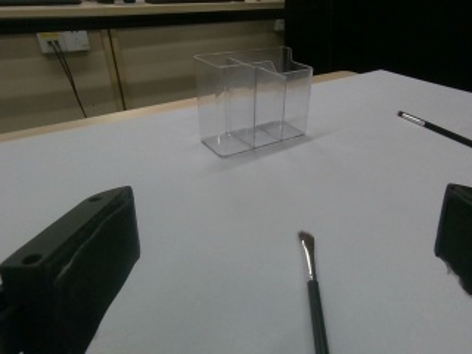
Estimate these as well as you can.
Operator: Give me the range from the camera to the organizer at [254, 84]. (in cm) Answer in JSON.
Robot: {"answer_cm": 33.6}
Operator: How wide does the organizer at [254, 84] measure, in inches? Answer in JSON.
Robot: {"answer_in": 5.3}
